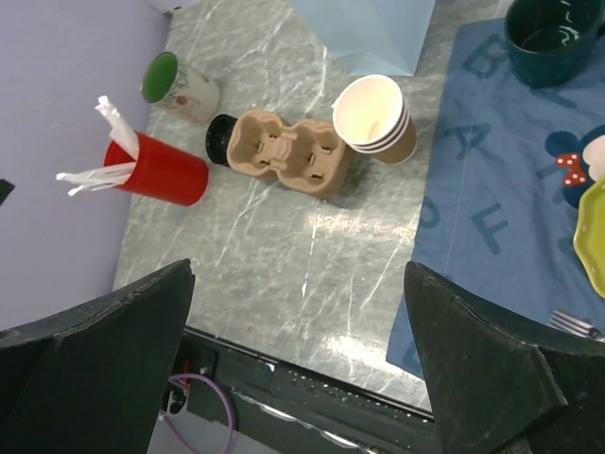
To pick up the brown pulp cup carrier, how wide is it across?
9.4 cm
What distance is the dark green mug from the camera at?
44.9 cm
